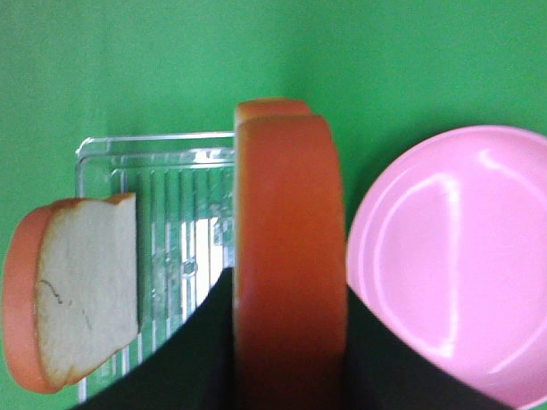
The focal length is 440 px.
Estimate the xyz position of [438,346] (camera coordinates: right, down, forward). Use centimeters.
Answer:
(12.9, 11.0, 35.3)

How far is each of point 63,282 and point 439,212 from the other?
267mm

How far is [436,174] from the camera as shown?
34.1 cm

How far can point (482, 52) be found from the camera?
0.349m

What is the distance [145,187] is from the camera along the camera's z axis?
0.350 m

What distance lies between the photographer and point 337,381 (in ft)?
0.253

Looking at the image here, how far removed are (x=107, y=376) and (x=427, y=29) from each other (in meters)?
0.371

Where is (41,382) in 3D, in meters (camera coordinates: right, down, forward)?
(-0.115, 0.088, 0.226)

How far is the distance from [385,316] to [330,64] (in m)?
0.203

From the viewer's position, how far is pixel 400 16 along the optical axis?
1.138ft

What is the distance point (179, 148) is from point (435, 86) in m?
0.211

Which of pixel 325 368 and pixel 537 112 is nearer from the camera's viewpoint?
pixel 325 368

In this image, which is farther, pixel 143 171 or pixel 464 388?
pixel 143 171

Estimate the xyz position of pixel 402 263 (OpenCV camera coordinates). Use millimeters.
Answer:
(102, 46, 349)

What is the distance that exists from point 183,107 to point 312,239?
296 mm

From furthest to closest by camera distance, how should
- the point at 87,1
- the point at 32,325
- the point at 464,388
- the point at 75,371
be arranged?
the point at 87,1, the point at 75,371, the point at 32,325, the point at 464,388

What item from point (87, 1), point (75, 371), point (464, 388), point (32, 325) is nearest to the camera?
point (464, 388)

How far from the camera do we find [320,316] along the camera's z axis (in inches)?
2.98

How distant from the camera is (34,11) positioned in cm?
34.3

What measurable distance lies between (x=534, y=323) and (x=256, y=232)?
0.359 metres

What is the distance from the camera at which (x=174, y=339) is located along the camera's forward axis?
0.275 ft

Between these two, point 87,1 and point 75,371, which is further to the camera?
point 87,1

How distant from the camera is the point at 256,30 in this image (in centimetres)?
34.6
